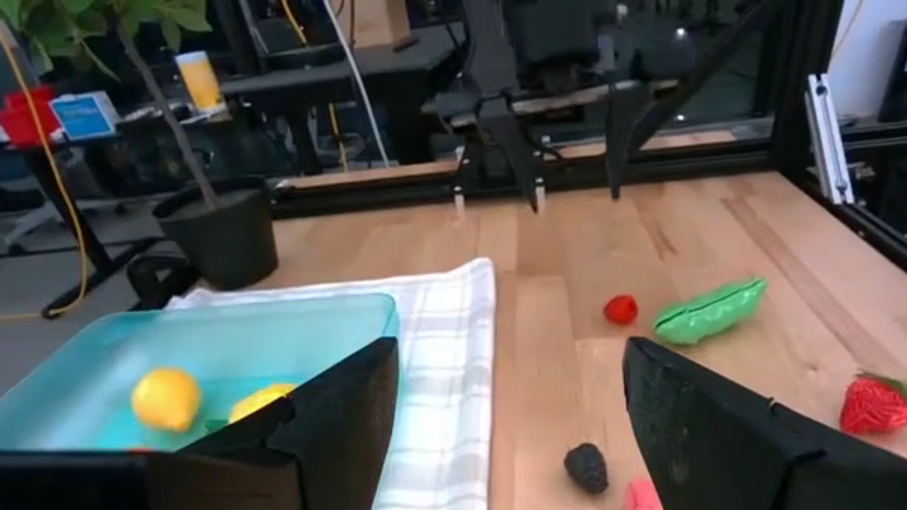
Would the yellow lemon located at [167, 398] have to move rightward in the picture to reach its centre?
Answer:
Yes.
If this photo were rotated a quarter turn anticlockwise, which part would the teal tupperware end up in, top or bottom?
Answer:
Bottom.
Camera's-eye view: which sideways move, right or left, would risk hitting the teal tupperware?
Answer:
Left.
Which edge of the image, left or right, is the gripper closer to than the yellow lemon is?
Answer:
Right.
